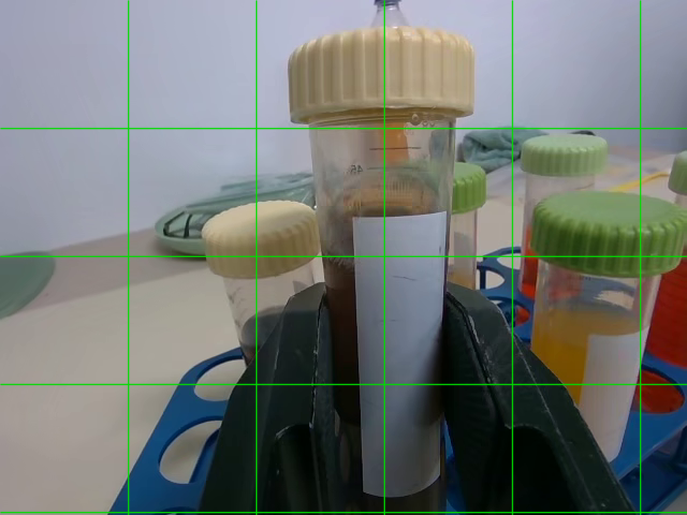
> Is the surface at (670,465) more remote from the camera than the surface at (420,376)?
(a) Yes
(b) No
a
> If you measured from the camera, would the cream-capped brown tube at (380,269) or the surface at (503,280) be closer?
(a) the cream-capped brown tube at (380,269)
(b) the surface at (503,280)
a
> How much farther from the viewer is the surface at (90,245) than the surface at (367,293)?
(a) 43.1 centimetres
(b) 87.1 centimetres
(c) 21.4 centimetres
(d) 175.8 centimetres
a
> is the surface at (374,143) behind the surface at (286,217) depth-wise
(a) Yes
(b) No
b
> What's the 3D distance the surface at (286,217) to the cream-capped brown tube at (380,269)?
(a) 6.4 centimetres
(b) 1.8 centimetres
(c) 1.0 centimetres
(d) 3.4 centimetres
a
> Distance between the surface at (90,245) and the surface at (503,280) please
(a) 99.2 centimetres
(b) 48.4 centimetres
b
